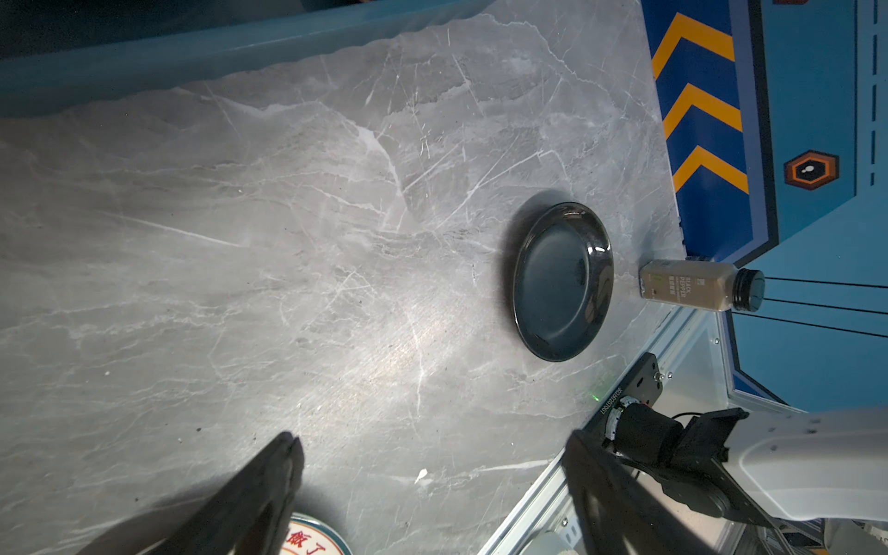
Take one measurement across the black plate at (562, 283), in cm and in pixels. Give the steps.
Real size ≈ 15.0 cm
Opposite edges: (562, 203), (562, 361)
Size in the image = 361 - 203 = 158 px
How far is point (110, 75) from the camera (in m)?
0.108
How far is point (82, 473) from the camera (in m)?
0.166
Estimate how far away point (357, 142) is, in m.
0.220
